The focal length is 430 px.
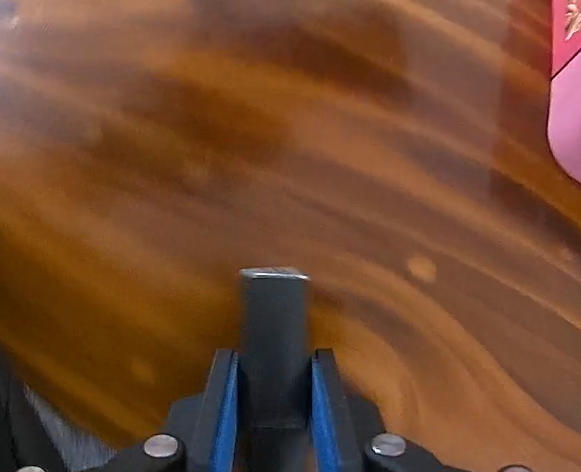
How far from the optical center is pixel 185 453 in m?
0.073

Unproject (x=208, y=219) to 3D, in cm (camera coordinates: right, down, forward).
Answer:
(-2.6, -0.5, 13.4)

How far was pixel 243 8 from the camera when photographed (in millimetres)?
152

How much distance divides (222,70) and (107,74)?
0.145 ft

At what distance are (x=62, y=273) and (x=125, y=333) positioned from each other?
3.0 cm

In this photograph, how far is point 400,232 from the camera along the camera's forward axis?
0.445 feet

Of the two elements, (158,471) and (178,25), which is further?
(178,25)

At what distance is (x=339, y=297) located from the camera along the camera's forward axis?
0.131 m

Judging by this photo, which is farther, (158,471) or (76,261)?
(76,261)

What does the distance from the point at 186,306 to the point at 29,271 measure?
5.8cm

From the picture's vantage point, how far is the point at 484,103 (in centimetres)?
14.7

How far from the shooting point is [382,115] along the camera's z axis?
0.144m

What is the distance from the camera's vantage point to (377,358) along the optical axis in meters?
0.127

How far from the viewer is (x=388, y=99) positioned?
14.5cm

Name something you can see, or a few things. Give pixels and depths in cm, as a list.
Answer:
- slim black rectangular box (273, 336): 11.1 cm

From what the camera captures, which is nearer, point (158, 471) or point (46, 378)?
point (158, 471)

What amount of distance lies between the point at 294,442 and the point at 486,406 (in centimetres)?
6.6

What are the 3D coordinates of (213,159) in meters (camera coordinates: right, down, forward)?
(-0.025, -0.025, 0.138)
